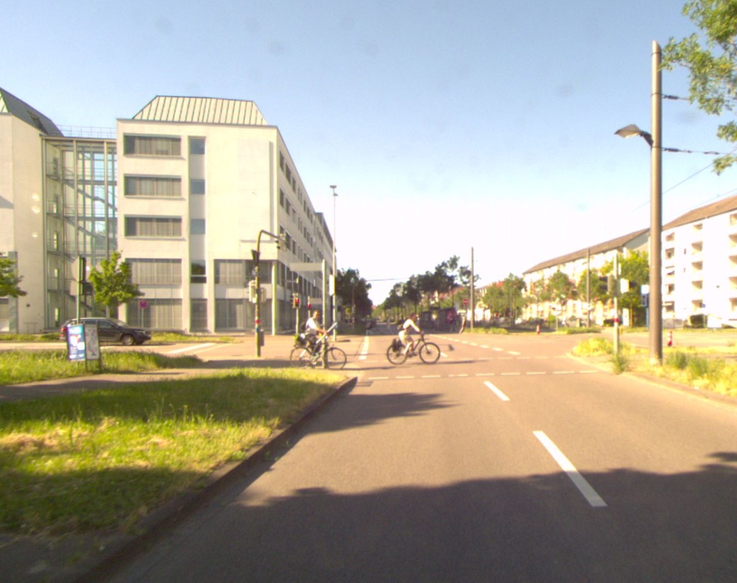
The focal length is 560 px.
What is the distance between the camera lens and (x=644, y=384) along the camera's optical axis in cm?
1170

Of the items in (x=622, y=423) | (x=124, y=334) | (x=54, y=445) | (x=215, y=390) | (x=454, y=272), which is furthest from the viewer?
(x=454, y=272)

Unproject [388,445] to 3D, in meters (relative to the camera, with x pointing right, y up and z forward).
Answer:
(0.31, -2.08, 7.43)

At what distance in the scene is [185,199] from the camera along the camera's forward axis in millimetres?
52767

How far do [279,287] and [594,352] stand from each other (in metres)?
36.4

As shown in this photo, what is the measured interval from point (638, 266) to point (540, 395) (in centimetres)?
6243

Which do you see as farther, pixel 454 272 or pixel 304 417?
pixel 454 272

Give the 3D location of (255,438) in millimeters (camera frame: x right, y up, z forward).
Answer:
(-1371, -1882, 7330)

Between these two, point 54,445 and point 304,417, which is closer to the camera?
point 54,445

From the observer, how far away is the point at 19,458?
6055 millimetres

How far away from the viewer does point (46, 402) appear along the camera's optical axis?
9.98m

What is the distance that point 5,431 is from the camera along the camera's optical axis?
7541mm

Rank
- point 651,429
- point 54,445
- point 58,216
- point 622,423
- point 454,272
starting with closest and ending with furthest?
point 54,445 < point 651,429 < point 622,423 < point 58,216 < point 454,272

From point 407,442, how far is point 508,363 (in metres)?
11.4

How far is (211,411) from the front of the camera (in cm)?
878

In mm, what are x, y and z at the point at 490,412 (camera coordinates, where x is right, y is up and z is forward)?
(2140, -2096, 9286)

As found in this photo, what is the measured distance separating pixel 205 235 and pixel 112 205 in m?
10.9

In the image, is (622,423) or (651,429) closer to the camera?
(651,429)

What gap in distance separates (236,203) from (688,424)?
48.9m

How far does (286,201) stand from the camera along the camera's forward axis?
2292 inches

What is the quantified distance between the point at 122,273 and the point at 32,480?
48554 millimetres

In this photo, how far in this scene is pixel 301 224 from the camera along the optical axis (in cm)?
7165

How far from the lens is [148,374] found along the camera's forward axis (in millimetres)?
15625
